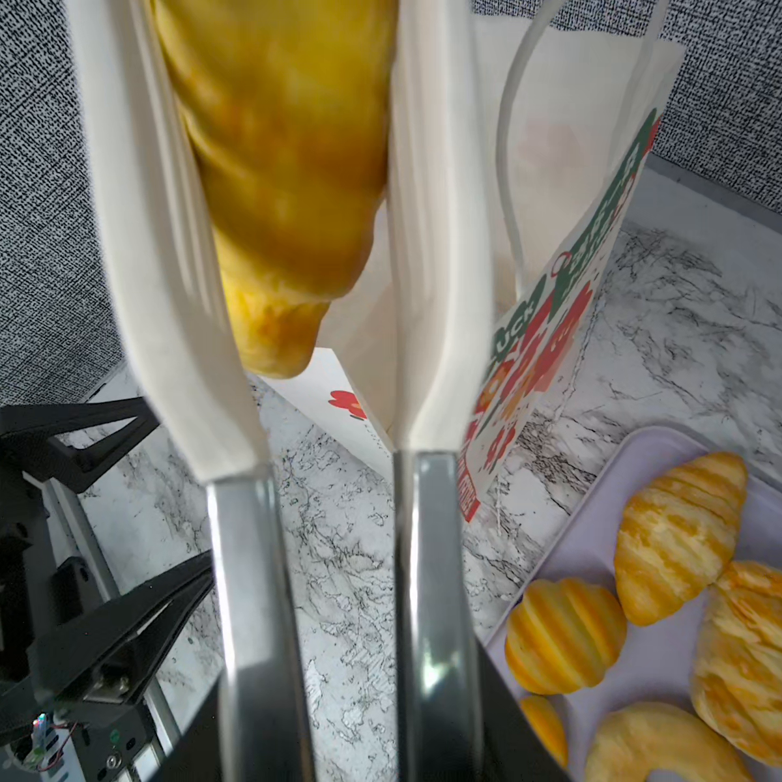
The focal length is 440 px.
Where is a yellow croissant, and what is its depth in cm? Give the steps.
Position in the image: (566, 623)
Edge pixels: (507, 636), (625, 636)
Size in the image = 625 - 507 = 118 px
Physical size ≈ 8.1 cm
Depth = focal length * physical size / size in the image = 440 * 8.1 / 118 = 30.2 cm
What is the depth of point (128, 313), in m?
0.056
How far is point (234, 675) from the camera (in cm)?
5.8
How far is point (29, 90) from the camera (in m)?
0.409
